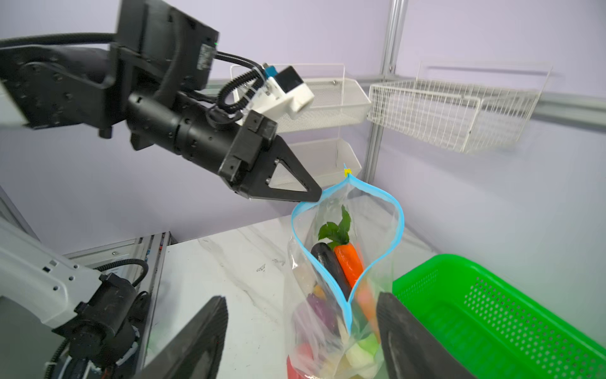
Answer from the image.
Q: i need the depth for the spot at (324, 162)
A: 722 millimetres
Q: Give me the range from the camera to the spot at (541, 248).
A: 409 millimetres
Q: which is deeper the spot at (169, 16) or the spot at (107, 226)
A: the spot at (107, 226)
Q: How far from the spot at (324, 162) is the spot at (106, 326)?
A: 614 millimetres
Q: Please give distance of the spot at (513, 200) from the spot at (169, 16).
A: 630 millimetres
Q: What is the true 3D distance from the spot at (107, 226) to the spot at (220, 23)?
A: 588 millimetres
